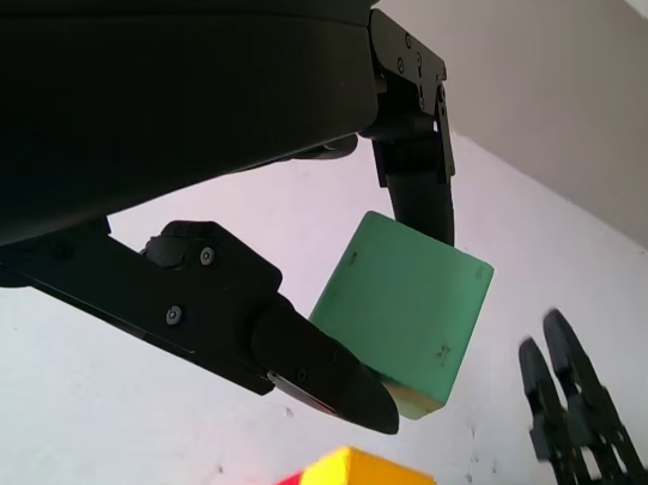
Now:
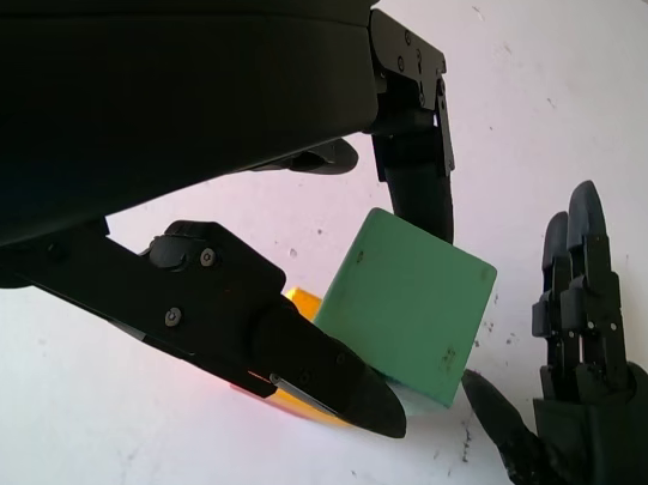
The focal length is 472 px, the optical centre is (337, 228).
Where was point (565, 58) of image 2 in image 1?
[465, 192]
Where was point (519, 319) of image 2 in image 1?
[499, 431]
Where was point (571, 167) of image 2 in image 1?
[496, 281]
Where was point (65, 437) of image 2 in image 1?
out of view
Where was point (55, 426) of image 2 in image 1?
out of view
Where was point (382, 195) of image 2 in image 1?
hidden
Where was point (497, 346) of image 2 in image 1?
[491, 464]
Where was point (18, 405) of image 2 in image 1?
out of view
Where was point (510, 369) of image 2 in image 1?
out of view
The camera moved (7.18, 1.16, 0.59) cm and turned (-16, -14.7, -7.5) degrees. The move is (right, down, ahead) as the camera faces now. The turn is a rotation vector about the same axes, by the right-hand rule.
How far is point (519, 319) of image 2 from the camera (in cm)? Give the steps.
Same point in image 1: (499, 431)
Lens distortion: small
Without the rotation = (499, 431) rotated by (16, 14.7, 7.5) degrees = (607, 330)
Shift in x = 607 − 519 = 88 px
Pixels from centre = 607 − 337 = 270 px
Depth = (focal length × move right − pixels from centre × move ahead) ÷ shift = (472 × 7.18 − 270 × 0.59) ÷ 88 = (3388.96 − 159.3) ÷ 88 = 3229.66 ÷ 88 = 36.7 cm
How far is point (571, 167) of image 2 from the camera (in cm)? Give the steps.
Same point in image 1: (496, 281)
Lens distortion: small
Without the rotation = (496, 281) rotated by (16, 14.7, 7.5) degrees = (647, 178)
Shift in x = 647 − 571 = 76 px
Pixels from centre = 647 − 337 = 310 px
Depth = (focal length × move right − pixels from centre × move ahead) ÷ shift = (472 × 7.18 − 310 × 0.59) ÷ 76 = (3388.96 − 182.9) ÷ 76 = 3206.06 ÷ 76 = 42.2 cm
